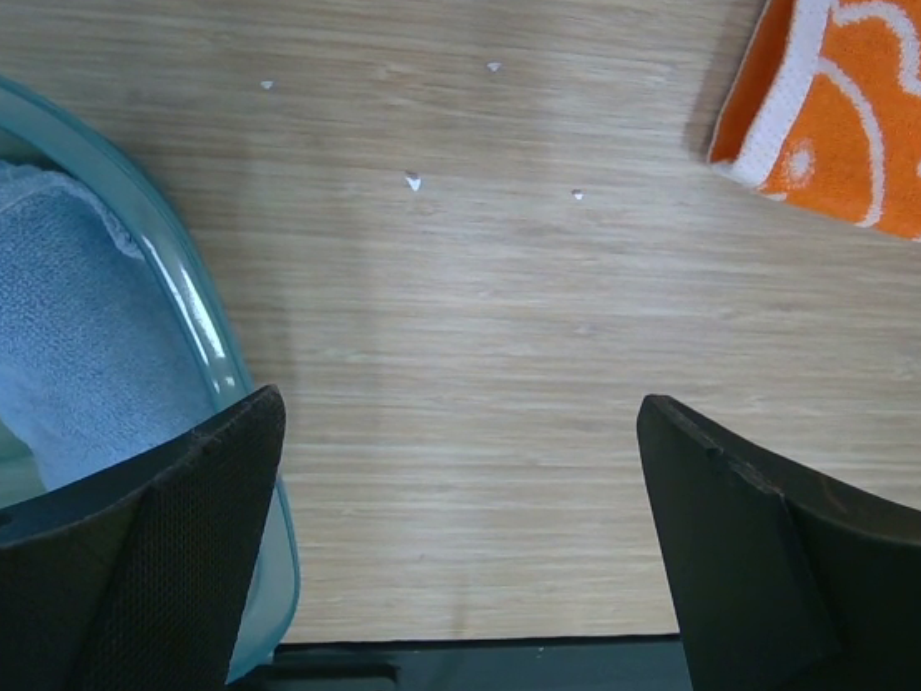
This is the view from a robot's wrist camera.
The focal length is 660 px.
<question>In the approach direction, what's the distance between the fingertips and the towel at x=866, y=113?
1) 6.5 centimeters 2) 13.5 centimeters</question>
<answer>2</answer>
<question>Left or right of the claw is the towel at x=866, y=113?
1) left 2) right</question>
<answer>2</answer>
